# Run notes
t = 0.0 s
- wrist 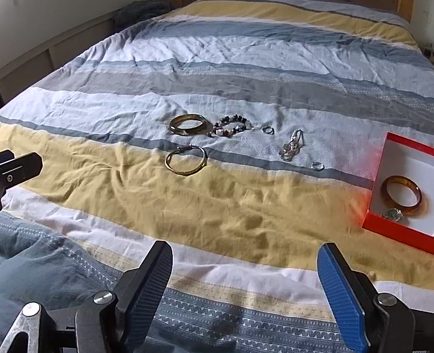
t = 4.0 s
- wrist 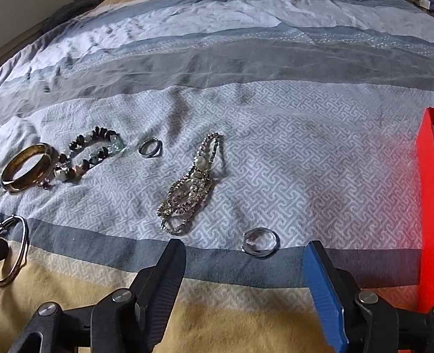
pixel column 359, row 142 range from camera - 18 centimeters
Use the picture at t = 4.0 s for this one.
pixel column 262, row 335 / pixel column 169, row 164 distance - 14 centimeters
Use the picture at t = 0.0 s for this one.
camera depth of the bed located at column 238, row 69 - 74 centimeters
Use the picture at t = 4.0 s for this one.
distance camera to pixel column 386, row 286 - 11 centimeters
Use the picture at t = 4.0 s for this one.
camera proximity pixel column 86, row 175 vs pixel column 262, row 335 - pixel column 262, row 335
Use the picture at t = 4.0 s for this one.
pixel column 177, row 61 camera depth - 35 centimeters
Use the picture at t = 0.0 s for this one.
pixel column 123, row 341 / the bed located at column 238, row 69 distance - 77 centimeters
